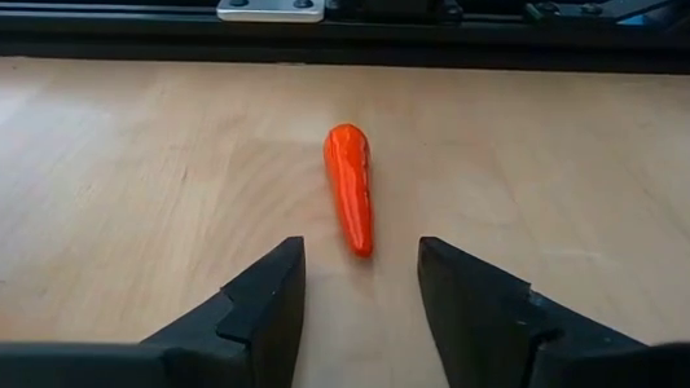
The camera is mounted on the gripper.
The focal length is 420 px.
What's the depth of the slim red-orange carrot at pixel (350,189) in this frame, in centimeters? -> 12.5 centimeters
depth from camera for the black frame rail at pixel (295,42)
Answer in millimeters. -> 196 millimeters
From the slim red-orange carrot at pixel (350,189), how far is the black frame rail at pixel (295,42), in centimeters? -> 10.3 centimeters
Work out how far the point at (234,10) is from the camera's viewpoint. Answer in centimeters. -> 18.5 centimeters
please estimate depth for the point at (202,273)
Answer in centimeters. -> 11.6 centimeters
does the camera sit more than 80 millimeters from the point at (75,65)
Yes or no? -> yes
